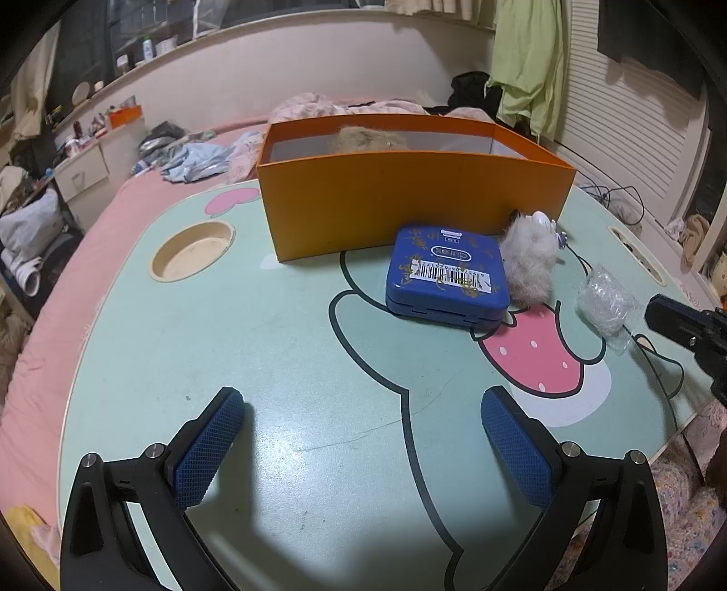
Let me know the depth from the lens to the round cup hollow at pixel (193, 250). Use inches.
7.9 in

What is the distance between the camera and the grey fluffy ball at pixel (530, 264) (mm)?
123 mm

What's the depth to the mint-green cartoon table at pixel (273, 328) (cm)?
13.8 cm

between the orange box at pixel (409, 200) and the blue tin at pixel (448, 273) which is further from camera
The orange box

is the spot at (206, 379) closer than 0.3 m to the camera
Yes

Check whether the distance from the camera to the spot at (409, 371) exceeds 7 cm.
Yes

